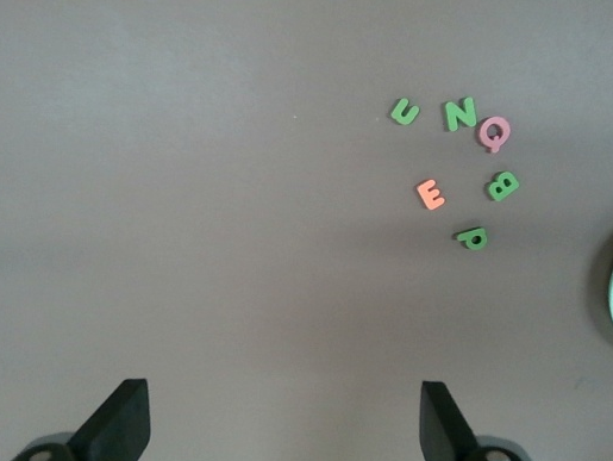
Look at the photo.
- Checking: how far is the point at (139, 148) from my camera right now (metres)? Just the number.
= 0.518
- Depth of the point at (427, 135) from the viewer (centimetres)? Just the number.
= 51.0
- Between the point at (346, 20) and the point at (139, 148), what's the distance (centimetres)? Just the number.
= 26.4
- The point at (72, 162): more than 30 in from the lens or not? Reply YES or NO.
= NO.
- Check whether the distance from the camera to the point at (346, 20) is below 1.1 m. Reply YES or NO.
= YES.
